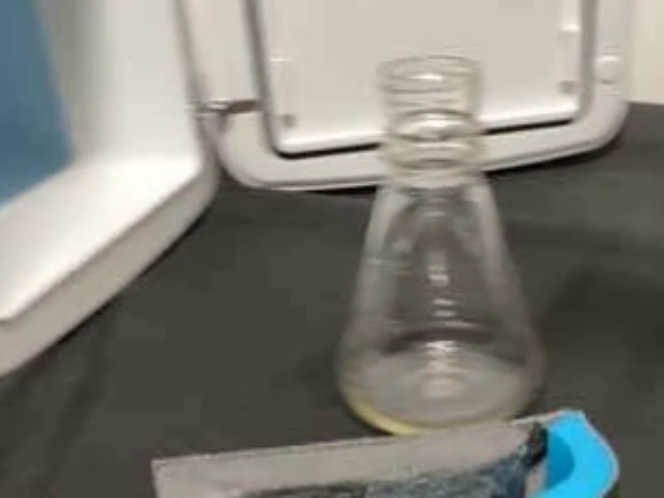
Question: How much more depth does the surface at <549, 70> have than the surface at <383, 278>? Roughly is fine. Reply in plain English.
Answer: Around 0.28 meters, I think.

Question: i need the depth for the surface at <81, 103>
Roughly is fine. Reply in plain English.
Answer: About 0.62 meters.

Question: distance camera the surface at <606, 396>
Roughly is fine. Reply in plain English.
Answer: About 0.38 meters.

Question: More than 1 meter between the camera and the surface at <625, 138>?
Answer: no

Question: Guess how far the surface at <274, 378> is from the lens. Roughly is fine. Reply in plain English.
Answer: The camera is 0.42 meters from the surface at <274, 378>.

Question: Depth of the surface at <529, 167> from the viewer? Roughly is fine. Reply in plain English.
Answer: Somewhere near 0.65 meters.

